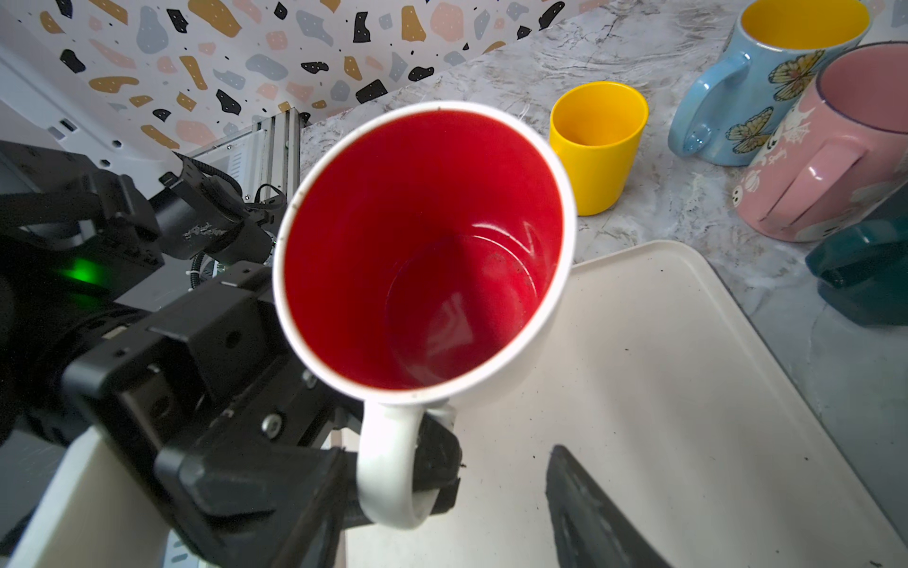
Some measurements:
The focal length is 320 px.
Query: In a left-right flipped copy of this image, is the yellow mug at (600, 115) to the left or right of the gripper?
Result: left
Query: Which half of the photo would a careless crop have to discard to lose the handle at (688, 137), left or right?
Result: right
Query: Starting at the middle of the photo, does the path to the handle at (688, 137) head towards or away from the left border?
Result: away from
